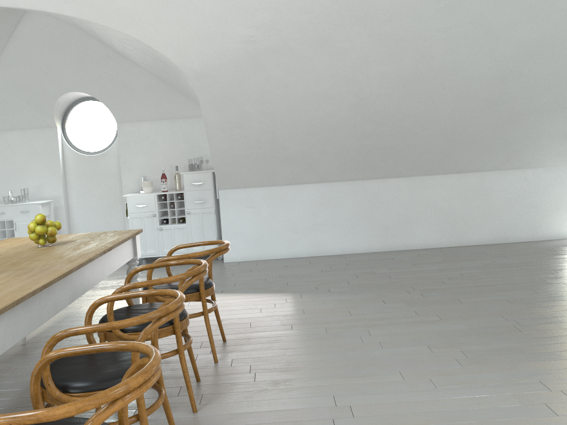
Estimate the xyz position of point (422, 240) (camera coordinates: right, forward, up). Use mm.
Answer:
(1733, 7160, -343)

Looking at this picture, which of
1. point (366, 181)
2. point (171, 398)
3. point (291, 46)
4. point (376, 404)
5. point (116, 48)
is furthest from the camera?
point (366, 181)

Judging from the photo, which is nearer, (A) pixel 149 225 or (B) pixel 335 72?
(B) pixel 335 72

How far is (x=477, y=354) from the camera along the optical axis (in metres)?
3.49

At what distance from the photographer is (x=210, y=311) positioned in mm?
3695

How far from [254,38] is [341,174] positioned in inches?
94.8

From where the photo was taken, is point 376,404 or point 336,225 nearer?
point 376,404

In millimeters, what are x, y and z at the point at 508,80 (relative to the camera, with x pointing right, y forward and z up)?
(2253, 5700, 1321)

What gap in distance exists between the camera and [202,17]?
15.6 ft

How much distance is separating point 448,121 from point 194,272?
4.19 metres

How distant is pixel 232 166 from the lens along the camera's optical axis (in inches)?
261

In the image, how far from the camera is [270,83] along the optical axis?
550 centimetres

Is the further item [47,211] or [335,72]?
[47,211]

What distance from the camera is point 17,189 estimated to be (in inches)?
303

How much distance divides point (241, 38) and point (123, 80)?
2.64m

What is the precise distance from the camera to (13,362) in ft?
12.8

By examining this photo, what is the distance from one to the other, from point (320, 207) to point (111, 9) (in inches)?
138

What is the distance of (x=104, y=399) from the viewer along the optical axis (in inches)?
55.3

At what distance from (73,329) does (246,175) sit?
483cm

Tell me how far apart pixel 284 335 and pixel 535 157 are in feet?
14.5

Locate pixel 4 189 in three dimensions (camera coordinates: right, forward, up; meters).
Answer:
(-3.79, 7.70, 0.31)

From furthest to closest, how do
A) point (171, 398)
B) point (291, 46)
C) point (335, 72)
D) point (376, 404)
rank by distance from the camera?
point (335, 72), point (291, 46), point (171, 398), point (376, 404)

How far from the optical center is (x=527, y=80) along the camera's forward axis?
5.71m
